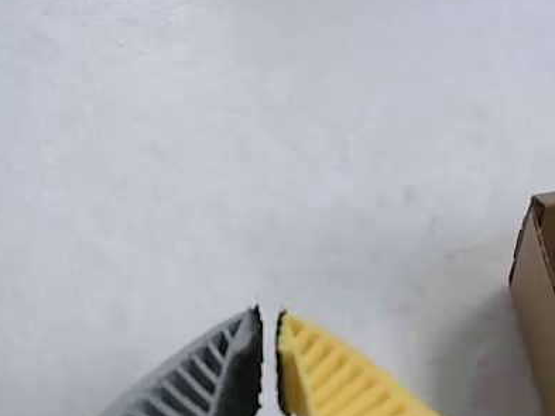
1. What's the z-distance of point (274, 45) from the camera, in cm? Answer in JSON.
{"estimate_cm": 33.5}
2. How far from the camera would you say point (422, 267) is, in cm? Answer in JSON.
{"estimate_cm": 23.6}
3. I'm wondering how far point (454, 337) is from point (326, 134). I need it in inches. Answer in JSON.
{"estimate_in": 4.4}
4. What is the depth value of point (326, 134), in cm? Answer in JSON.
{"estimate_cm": 28.8}
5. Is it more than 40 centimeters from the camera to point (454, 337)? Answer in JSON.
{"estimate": false}
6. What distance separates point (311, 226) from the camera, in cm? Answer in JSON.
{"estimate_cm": 25.8}
